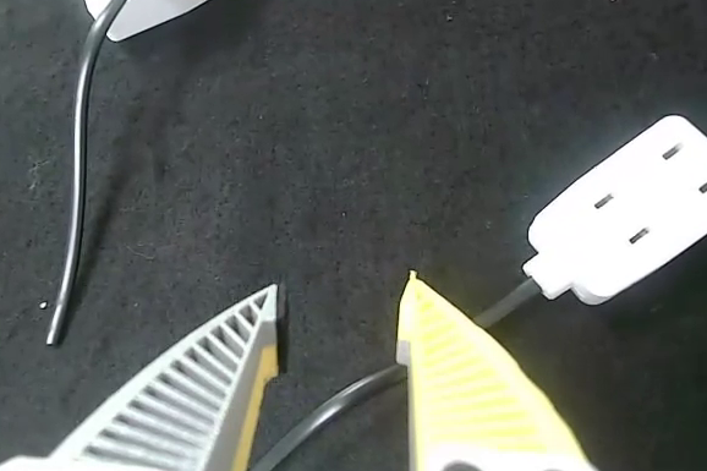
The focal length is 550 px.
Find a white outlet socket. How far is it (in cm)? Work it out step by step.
Location: (634, 217)
Endpoints: (591, 169), (661, 266)
Apparent size = sqrt((661 - 591)^2 + (266 - 169)^2) = 120 px
True size: about 2.7 cm
Depth = focal length * true size / apparent size = 550 * 2.7 / 120 = 12.4 cm
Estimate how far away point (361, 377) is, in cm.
14.6
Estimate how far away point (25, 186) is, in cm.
19.0
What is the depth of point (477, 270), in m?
0.147
